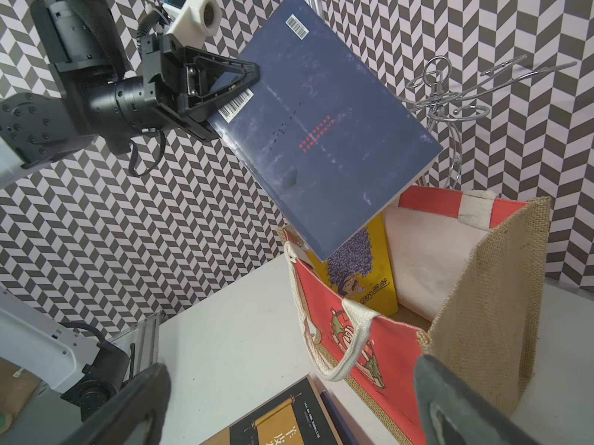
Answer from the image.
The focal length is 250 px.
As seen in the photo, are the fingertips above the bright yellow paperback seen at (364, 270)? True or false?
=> False
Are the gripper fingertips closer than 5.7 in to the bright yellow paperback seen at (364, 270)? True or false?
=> False
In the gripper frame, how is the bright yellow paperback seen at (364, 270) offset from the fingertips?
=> 5.8 in to the right / 5.8 in down / 10.9 in forward
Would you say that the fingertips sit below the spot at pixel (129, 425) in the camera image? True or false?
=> False
